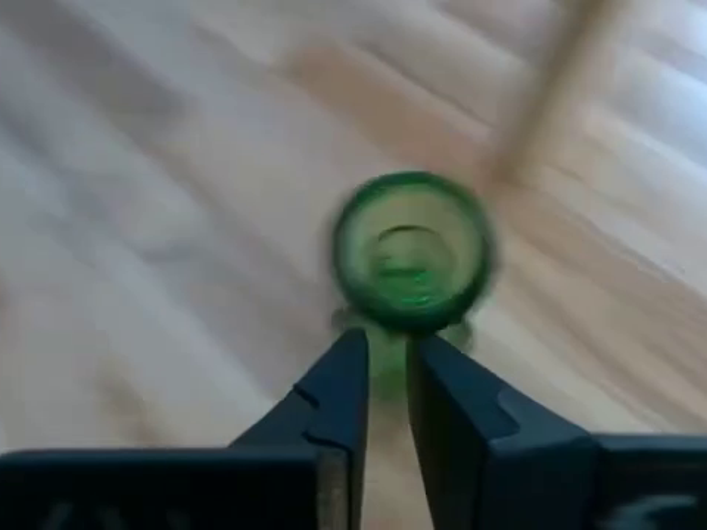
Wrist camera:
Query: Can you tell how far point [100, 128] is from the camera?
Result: about 27.1cm
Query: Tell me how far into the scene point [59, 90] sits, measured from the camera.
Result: about 28.2cm
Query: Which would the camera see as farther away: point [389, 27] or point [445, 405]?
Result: point [389, 27]
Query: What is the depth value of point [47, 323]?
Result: about 23.6cm
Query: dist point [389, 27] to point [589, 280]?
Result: about 18.0cm
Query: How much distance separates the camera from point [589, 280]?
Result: about 22.6cm
